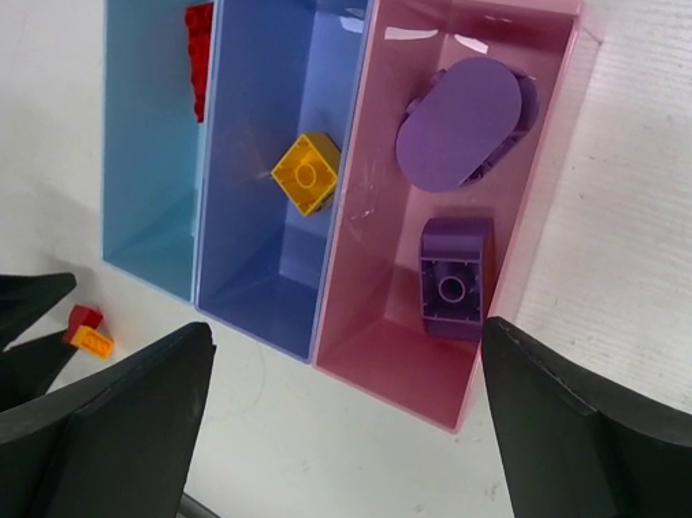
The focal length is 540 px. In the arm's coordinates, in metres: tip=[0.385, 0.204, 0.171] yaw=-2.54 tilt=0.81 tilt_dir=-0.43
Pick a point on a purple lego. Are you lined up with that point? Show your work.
Purple lego: pixel (454, 243)
Spot straight below the gripper: (475, 255)
Error right in the picture ≈ -0.010 m
Error up in the picture ≈ 0.005 m
Picture right, in the arm's axes = (cos(yaw), sin(yaw)) = (cos(-2.54), sin(-2.54)) = (-0.824, -0.566)
Picture up, in the arm's axes = (-sin(yaw), cos(yaw)) = (0.566, -0.824)
Move = error right * picture right + error up * picture up = -0.010 * (-0.824, -0.566) + 0.005 * (0.566, -0.824) = (0.011, 0.002) m
Target = tip + move = (0.385, 0.204) + (0.011, 0.002) = (0.396, 0.206) m
Distance to move = sqrt(0.011^2 + 0.002^2) = 0.011 m
Lined up (within 0.02 m)? 0.011 < 0.02, so yes
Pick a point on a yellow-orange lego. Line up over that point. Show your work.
Yellow-orange lego: pixel (305, 174)
Spot straight below the gripper: (475, 255)
Error right in the picture ≈ -0.092 m
Error up in the picture ≈ 0.036 m
Picture right, in the arm's axes = (cos(yaw), sin(yaw)) = (cos(-2.54), sin(-2.54)) = (-0.824, -0.566)
Picture up, in the arm's axes = (-sin(yaw), cos(yaw)) = (0.566, -0.824)
Move = error right * picture right + error up * picture up = -0.092 * (-0.824, -0.566) + 0.036 * (0.566, -0.824) = (0.096, 0.022) m
Target = tip + move = (0.385, 0.204) + (0.096, 0.022) = (0.481, 0.226) m
Distance to move = sqrt(0.096^2 + 0.022^2) = 0.098 m
Lined up before moving (within 0.02 m)? 0.098 >= 0.02, so no
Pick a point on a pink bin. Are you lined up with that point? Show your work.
Pink bin: pixel (431, 25)
Spot straight below the gripper: (475, 255)
Error right in the picture ≈ -0.021 m
Error up in the picture ≈ 0.102 m
Picture right, in the arm's axes = (cos(yaw), sin(yaw)) = (cos(-2.54), sin(-2.54)) = (-0.824, -0.566)
Picture up, in the arm's axes = (-sin(yaw), cos(yaw)) = (0.566, -0.824)
Move = error right * picture right + error up * picture up = -0.021 * (-0.824, -0.566) + 0.102 * (0.566, -0.824) = (0.075, -0.072) m
Target = tip + move = (0.385, 0.204) + (0.075, -0.072) = (0.460, 0.132) m
Distance to move = sqrt(0.075^2 + (-0.072)^2) = 0.104 m
Lined up (within 0.02 m)? 0.104 >= 0.02, so no
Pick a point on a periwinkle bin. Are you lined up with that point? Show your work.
Periwinkle bin: pixel (294, 21)
Spot straight below the gripper: (475, 255)
Error right in the picture ≈ -0.096 m
Error up in the picture ≈ 0.113 m
Picture right, in the arm's axes = (cos(yaw), sin(yaw)) = (cos(-2.54), sin(-2.54)) = (-0.824, -0.566)
Picture up, in the arm's axes = (-sin(yaw), cos(yaw)) = (0.566, -0.824)
Move = error right * picture right + error up * picture up = -0.096 * (-0.824, -0.566) + 0.113 * (0.566, -0.824) = (0.143, -0.039) m
Target = tip + move = (0.385, 0.204) + (0.143, -0.039) = (0.528, 0.165) m
Distance to move = sqrt(0.143^2 + (-0.039)^2) = 0.148 m
Lined up (within 0.02 m)? 0.148 >= 0.02, so no
